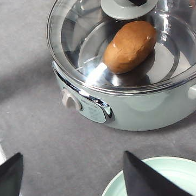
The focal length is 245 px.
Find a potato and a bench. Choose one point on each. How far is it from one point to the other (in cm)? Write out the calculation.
Potato: at (129, 46), depth ≈ 35.2 cm
Bench: at (19, 69), depth ≈ 51.7 cm
Offset across the image ≈ 19.4 cm
Depth offset = 51.7 − 35.2 = 16.5 cm
Distance = √(offset across the image² + depth offset²) = √(19.4² + 16.5²) = 25.5 cm
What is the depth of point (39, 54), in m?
0.521
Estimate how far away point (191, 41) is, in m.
0.381
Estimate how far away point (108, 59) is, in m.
0.367
